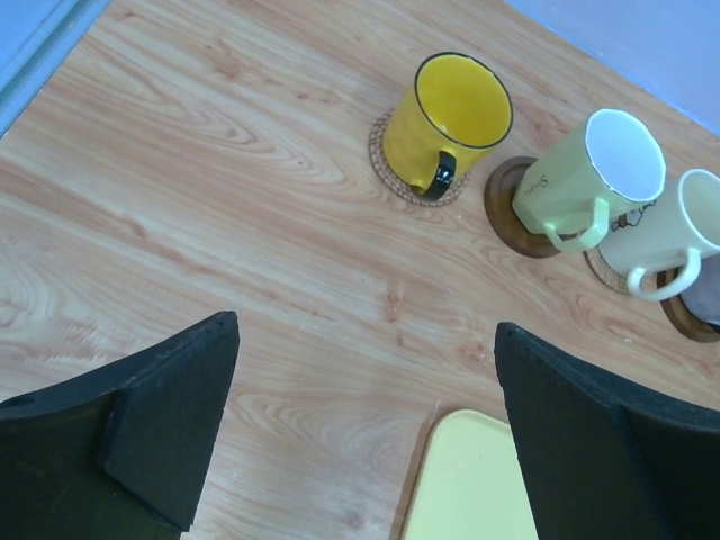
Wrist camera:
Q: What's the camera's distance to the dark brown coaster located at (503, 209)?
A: Approx. 43 centimetres
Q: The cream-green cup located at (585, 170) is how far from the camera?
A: Approx. 34 centimetres
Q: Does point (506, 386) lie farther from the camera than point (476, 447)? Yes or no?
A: No
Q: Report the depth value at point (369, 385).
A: Approx. 36 centimetres
